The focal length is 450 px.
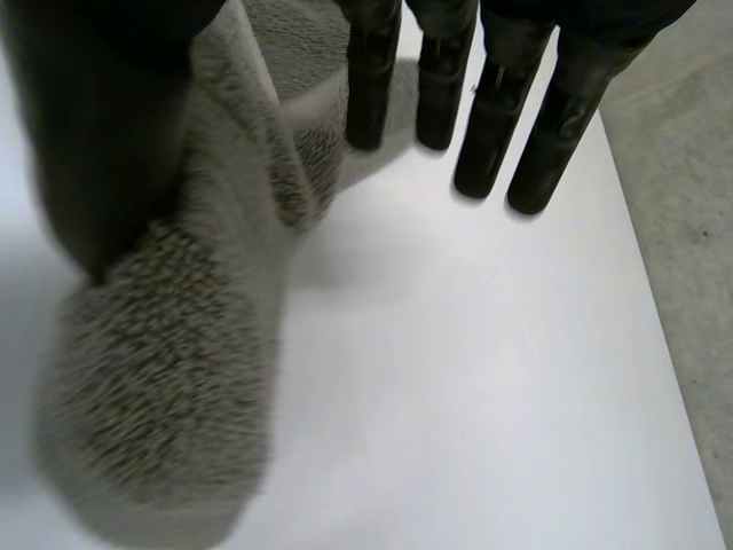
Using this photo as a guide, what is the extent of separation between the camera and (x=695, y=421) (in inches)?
23.30

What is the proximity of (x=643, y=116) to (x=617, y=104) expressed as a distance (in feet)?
0.131

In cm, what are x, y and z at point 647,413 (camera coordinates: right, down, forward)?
(32.8, 16.3, 51.4)

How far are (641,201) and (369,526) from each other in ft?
1.934

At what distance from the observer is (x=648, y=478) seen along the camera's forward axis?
1.570 feet

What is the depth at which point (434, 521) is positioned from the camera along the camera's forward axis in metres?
0.277

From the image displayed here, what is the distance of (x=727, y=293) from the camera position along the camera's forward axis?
559mm

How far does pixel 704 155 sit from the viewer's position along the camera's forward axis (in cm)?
56.7

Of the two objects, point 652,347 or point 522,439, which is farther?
point 652,347

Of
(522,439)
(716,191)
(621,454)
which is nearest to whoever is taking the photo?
(522,439)

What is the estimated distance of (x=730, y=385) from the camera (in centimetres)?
56.3

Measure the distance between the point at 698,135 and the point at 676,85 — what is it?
0.243 ft

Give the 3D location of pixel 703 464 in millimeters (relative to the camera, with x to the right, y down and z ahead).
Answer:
(449, 255, 588)

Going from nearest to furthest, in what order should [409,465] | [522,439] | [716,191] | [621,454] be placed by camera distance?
[409,465] < [522,439] < [621,454] < [716,191]

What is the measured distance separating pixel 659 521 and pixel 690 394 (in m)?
0.201

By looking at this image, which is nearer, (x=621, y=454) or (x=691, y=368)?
(x=621, y=454)

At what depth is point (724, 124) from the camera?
0.551 meters

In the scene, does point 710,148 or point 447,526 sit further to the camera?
point 710,148

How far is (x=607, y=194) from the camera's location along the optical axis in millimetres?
601

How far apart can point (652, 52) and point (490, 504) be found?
0.622 meters

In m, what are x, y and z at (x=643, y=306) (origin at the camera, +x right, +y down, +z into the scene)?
(0.367, 0.046, 0.586)

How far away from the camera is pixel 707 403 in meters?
0.583

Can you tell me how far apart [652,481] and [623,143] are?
0.441 meters
